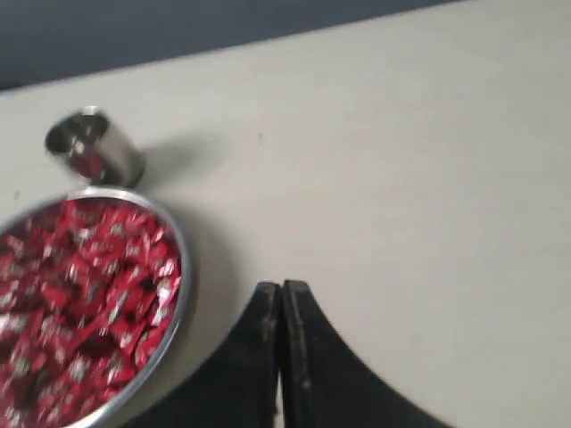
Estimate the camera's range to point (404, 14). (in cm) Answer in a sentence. Point (404, 14) is at a depth of 56.0 cm.
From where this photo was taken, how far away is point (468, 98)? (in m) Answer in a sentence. Point (468, 98) has a depth from the camera of 0.452 m.
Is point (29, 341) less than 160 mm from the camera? No
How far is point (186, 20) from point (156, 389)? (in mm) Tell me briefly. Straight-line distance, point (186, 20) to point (156, 389): 697 mm.
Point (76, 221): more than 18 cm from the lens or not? Yes
